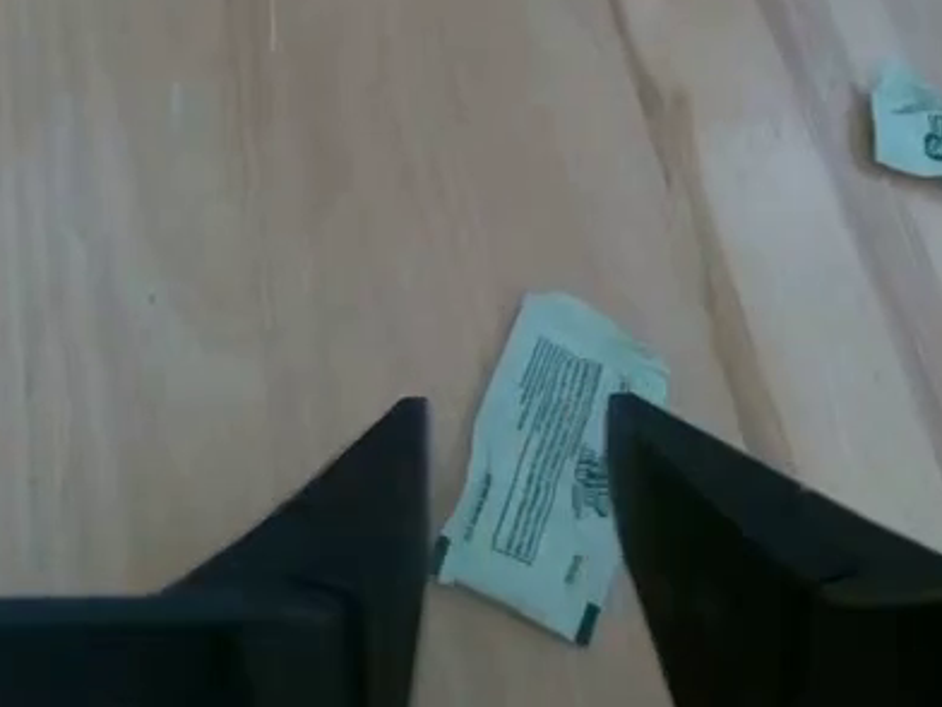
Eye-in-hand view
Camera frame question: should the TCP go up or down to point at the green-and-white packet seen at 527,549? Down
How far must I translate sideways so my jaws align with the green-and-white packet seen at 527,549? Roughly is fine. Right 5 mm
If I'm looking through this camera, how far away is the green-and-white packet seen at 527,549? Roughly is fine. About 139 mm
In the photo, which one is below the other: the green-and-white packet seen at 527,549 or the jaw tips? The green-and-white packet seen at 527,549
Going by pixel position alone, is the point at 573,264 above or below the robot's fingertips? Above
